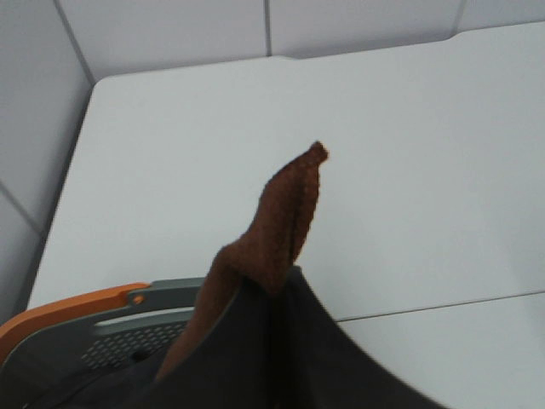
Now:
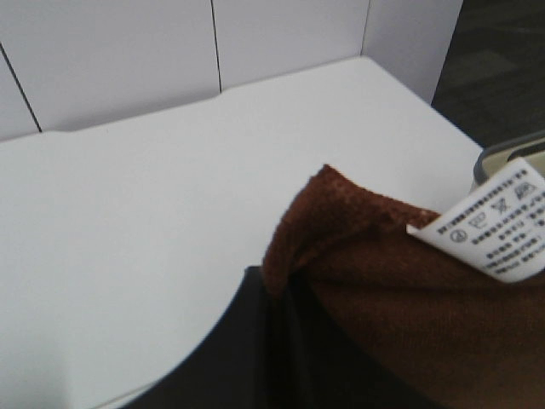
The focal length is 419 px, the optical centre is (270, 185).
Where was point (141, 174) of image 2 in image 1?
[367, 111]
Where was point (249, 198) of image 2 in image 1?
[487, 158]
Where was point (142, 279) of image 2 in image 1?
[372, 217]
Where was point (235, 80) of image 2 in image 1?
[476, 22]
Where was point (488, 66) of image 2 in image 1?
out of view
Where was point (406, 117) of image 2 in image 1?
out of view
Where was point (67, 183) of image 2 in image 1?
[296, 109]
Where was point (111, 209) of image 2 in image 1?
[338, 141]
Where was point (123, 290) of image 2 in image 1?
[353, 223]
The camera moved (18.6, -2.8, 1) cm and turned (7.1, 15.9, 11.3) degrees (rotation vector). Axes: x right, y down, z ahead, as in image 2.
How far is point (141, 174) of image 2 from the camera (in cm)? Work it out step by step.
Same point in image 1: (367, 111)
Lens distortion: small
Corrected for the turn = (367, 111) rotated by (-7.1, -15.9, -11.3) degrees = (238, 159)
Shift in x = 238 − 141 = 97 px
Pixels from centre = 238 − 270 = -32 px
Depth = (focal length × move right − pixels from centre × move ahead) ÷ shift = (419 × 18.6 − (-32) × 1) ÷ 97 = (7793.4 − (-32)) ÷ 97 = 7825.4 ÷ 97 = 80.7 cm
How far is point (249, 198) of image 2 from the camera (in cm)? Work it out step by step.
Same point in image 1: (487, 158)
Lens distortion: small
Corrected for the turn = (487, 158) rotated by (-7.1, -15.9, -11.3) degrees = (351, 183)
Shift in x = 351 − 249 = 102 px
Pixels from centre = 351 − 270 = 81 px
Depth = (focal length × move right − pixels from centre × move ahead) ÷ shift = (419 × 18.6 − 81 × 1) ÷ 102 = (7793.4 − 81) ÷ 102 = 7712.4 ÷ 102 = 75.6 cm
